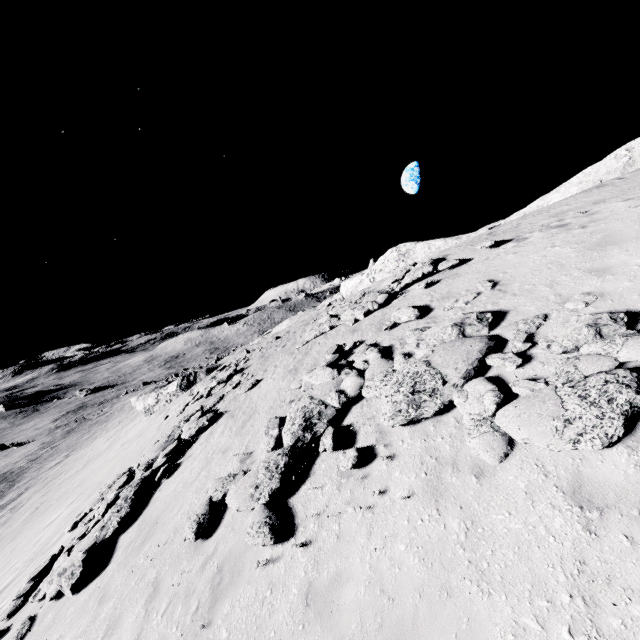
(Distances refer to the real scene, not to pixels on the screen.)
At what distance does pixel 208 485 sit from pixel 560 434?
29.3ft

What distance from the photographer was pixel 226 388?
18.3 metres

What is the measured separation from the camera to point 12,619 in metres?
10.1

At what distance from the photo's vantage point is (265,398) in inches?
497

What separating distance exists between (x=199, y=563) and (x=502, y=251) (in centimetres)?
1298

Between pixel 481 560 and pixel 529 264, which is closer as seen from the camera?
pixel 481 560

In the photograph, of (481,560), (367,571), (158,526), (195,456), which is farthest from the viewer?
(195,456)

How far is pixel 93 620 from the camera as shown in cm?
746

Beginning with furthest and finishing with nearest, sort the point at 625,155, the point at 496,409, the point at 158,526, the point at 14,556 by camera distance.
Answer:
the point at 14,556 → the point at 625,155 → the point at 158,526 → the point at 496,409

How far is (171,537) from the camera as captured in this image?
27.3 feet

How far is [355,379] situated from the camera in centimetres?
898

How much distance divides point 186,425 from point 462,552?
511 inches

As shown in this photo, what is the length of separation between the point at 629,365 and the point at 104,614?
39.0 ft

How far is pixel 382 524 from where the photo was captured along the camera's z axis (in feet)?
17.9

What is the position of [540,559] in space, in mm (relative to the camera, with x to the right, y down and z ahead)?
(2728, 2963, 3959)

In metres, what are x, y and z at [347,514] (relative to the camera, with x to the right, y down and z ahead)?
(0.52, 3.68, 6.05)

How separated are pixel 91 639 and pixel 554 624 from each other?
358 inches

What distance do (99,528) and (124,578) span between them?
326cm

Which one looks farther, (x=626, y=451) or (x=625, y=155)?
(x=625, y=155)

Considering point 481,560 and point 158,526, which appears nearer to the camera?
point 481,560

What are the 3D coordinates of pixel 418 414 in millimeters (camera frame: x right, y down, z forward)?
(2040, 1958, 6629)

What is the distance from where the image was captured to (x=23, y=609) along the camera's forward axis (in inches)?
402

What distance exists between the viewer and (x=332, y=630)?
463cm
